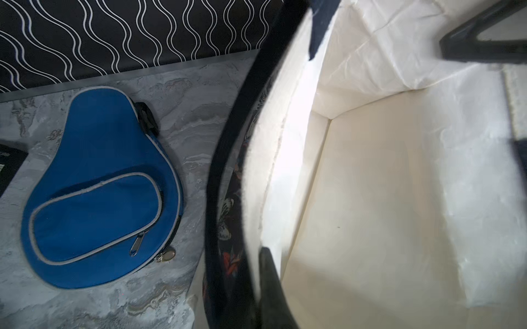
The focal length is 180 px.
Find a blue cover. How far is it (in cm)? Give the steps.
Location: (83, 213)
Edges: (46, 170), (176, 227)
Size in the image = sqrt((176 - 46)^2 + (227 - 170)^2) = 142 px
Real size ≈ 19.7 cm
Depth = focal length * real size / size in the image = 180 * 19.7 / 142 = 25.0 cm
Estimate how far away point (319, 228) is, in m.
0.244
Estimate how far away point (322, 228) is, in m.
0.243
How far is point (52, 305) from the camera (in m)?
0.243
